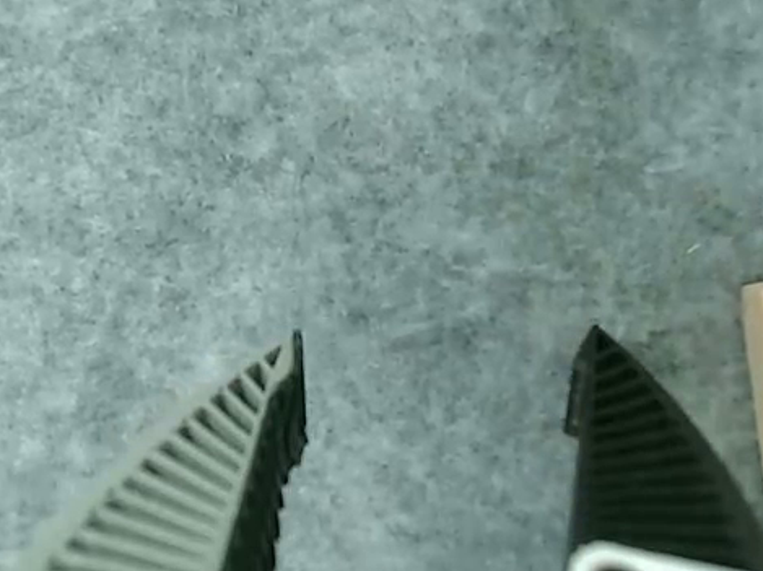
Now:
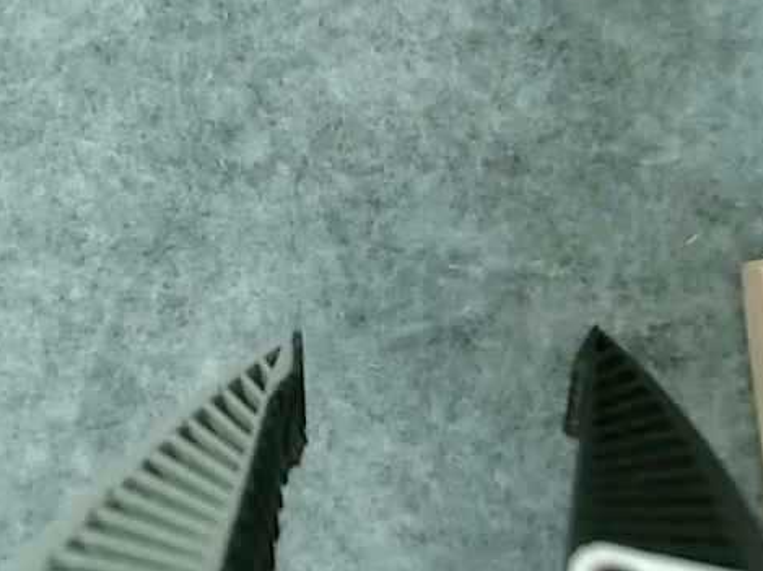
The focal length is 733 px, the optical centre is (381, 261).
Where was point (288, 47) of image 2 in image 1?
[298, 44]
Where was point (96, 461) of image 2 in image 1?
[92, 452]
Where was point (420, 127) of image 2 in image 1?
[427, 128]
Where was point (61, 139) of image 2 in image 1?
[66, 128]
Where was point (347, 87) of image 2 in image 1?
[355, 85]
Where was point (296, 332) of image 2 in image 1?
[297, 331]
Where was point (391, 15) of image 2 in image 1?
[401, 15]
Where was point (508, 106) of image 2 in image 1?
[516, 110]
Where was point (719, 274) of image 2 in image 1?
[719, 283]
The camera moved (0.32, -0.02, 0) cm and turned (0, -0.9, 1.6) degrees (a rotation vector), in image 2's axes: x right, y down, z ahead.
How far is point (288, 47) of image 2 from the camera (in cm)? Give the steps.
Same point in image 1: (298, 44)
Lens distortion: small
With the camera's turn undone = (298, 44) rotated by (0, 0.9, -1.6) degrees = (304, 47)
Parallax in x = 304 - 288 = 16 px
Pixels from centre = 304 - 381 = -77 px
Depth = (focal length × move right - pixels from centre × move ahead) / parallax = (733 × 0.32 - (-77) × 0) / 16 = (234.56 - 0) / 16 = 234.56 / 16 = 14.7 cm
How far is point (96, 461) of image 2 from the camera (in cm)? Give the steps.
Same point in image 1: (92, 452)
Lens distortion: small
With the camera's turn undone = (92, 452) rotated by (0, 0.9, -1.6) degrees = (111, 459)
Parallax in x = 111 - 96 = 15 px
Pixels from centre = 111 - 381 = -270 px
Depth = (focal length × move right - pixels from centre × move ahead) / parallax = (733 × 0.32 - (-270) × 0) / 15 = (234.56 - 0) / 15 = 234.56 / 15 = 15.6 cm
